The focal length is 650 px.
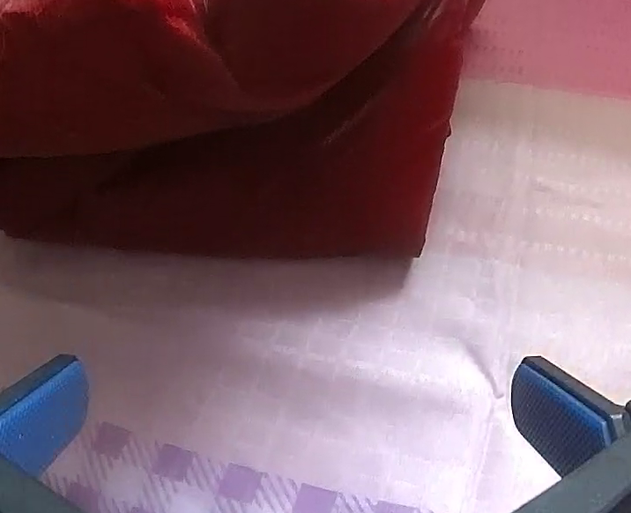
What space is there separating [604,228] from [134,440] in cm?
20.6

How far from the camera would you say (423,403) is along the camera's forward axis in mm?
224

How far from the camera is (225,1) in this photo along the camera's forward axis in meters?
0.19

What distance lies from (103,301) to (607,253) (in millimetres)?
214

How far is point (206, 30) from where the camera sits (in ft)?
0.64

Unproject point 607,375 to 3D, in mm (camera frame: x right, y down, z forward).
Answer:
(104, 43, 216)

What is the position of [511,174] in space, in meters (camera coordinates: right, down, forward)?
(0.089, -0.036, 0.291)

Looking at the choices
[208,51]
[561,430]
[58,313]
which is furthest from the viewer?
[58,313]

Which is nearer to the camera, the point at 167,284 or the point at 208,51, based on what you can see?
the point at 208,51

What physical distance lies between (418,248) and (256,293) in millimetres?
68

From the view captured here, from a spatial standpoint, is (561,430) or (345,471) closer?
(561,430)

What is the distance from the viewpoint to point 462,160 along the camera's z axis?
0.30 meters

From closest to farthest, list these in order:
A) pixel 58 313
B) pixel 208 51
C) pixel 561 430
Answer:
pixel 561 430 < pixel 208 51 < pixel 58 313

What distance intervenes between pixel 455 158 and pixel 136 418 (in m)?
0.18

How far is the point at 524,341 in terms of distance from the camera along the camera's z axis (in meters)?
0.23

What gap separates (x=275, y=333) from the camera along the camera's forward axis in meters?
0.25

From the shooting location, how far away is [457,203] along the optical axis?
0.934 ft

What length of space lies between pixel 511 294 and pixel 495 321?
1.4cm

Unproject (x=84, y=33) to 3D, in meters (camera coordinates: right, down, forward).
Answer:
(-0.075, -0.071, 0.197)

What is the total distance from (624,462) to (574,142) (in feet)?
0.83

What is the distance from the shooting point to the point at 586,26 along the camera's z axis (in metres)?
0.37

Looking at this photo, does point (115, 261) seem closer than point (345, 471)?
No

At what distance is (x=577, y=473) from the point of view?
0.07 metres
